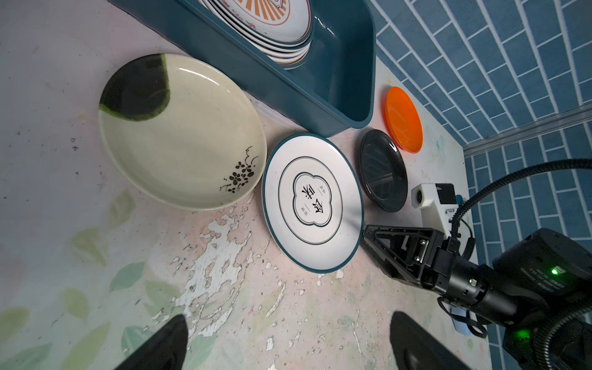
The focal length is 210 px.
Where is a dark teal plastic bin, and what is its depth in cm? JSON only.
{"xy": [321, 102], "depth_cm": 23.8}
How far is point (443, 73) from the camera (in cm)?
54.4
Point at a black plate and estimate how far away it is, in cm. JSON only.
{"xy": [383, 174], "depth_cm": 40.7}
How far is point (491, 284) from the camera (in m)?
0.238
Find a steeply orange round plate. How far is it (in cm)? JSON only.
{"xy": [404, 125], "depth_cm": 50.0}
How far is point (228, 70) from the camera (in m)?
0.235
